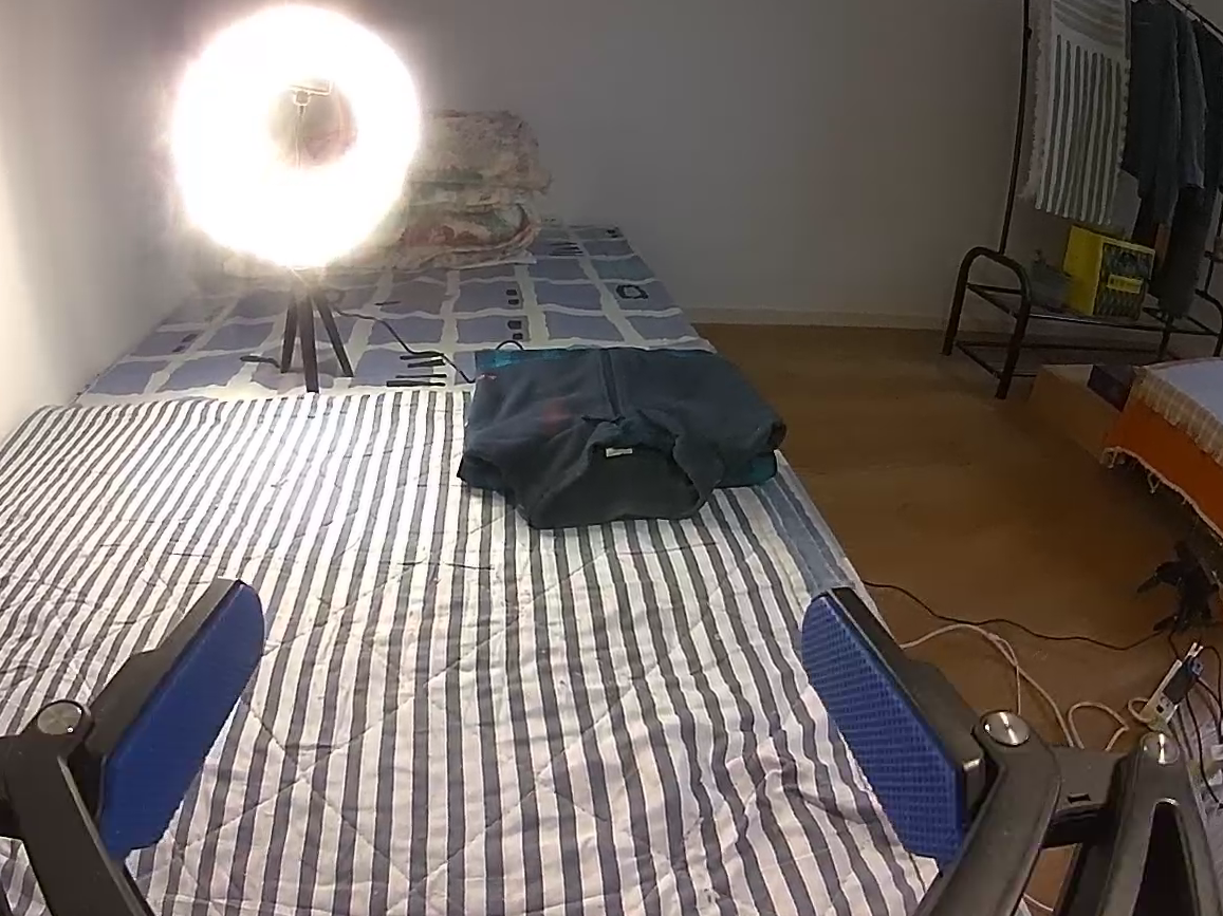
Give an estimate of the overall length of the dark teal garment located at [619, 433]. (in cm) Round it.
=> Around 33 cm.
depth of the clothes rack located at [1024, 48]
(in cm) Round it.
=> Around 149 cm.
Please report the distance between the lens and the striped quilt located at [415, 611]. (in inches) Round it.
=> Around 20 in.
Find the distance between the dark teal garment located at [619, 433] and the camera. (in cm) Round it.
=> Around 62 cm.
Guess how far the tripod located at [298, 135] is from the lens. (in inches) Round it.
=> Around 32 in.
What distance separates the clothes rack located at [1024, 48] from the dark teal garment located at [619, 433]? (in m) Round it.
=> Around 2.17 m.
